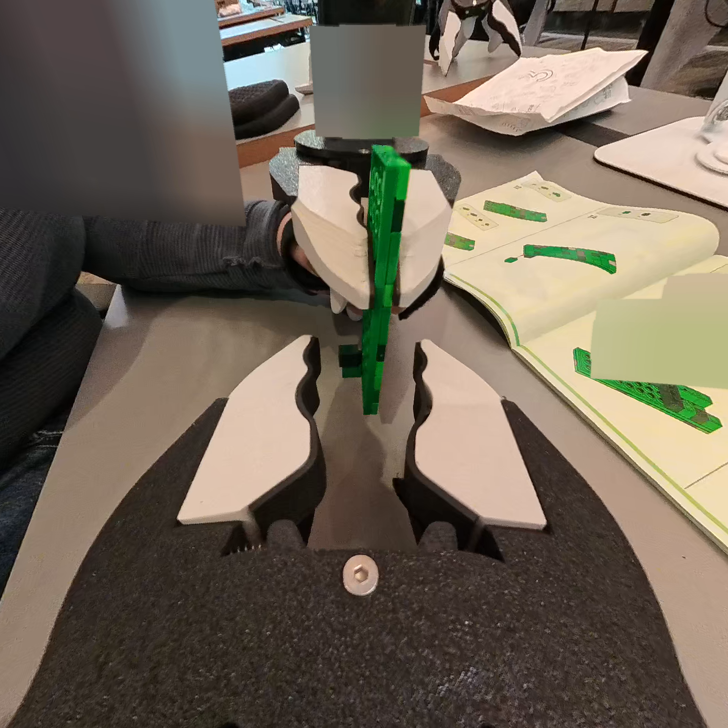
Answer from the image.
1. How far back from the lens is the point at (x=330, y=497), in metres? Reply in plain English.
The range from the camera to the point at (x=330, y=497) is 0.160m.
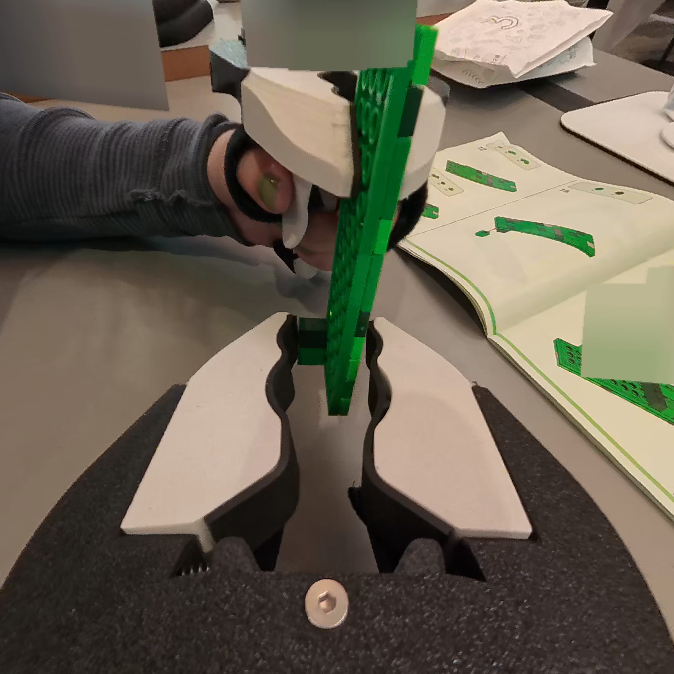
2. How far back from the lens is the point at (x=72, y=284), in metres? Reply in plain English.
The range from the camera to the point at (x=72, y=284) is 0.243m.
